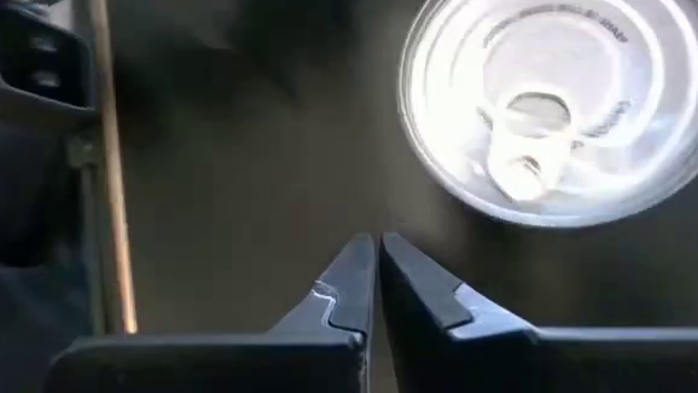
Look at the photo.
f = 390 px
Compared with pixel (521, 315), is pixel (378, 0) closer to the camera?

no

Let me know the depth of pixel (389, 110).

about 16.1 centimetres

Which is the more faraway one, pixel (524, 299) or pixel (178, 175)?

pixel (178, 175)

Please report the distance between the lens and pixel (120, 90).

about 20.7 centimetres

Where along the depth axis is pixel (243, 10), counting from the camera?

about 18.9 centimetres

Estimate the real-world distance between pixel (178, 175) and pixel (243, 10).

about 8.7 centimetres

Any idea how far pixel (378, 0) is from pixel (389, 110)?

about 5.0 centimetres

